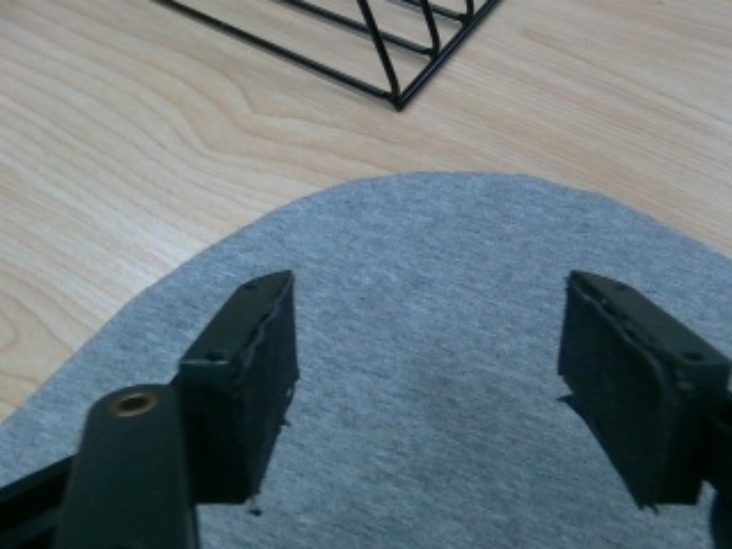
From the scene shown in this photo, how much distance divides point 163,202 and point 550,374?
14.3 centimetres

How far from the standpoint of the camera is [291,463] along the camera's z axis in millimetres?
131

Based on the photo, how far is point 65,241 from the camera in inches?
6.86

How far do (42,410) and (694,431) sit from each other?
0.154m

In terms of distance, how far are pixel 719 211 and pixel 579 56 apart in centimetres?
9.2

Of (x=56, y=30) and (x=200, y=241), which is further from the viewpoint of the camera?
(x=56, y=30)

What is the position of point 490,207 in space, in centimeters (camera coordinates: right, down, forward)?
(4.3, -2.3, 16.9)

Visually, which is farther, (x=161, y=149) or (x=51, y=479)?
(x=161, y=149)

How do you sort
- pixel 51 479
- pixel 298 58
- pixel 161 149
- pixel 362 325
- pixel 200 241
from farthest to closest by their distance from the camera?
pixel 298 58 → pixel 161 149 → pixel 200 241 → pixel 362 325 → pixel 51 479

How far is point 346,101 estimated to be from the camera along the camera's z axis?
20.5 cm

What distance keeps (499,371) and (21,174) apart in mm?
186

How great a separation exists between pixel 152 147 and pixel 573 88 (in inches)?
6.80

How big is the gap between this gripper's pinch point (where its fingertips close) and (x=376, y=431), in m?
0.044

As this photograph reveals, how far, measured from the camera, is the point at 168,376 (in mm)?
144

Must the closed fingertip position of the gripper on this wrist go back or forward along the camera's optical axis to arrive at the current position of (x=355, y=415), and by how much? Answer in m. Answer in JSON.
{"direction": "forward", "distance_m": 0.025}

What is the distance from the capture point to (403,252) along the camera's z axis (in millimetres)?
162

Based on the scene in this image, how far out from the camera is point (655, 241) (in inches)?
6.16

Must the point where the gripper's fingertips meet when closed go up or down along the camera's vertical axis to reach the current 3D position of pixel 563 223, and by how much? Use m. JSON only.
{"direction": "up", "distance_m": 0.024}

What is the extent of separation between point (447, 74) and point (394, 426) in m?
0.151

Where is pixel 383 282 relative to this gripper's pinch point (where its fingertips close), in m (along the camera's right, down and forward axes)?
(-0.008, -0.004, 0.045)

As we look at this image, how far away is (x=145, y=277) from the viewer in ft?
0.544

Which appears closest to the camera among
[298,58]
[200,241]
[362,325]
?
[362,325]

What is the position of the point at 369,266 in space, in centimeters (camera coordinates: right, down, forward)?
(0.1, -0.3, 15.9)

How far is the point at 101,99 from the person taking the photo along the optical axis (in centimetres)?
21.0

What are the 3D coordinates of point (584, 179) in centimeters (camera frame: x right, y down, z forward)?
(8.1, -3.5, 18.1)

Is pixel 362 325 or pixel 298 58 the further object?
pixel 298 58

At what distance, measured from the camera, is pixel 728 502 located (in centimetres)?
6.2
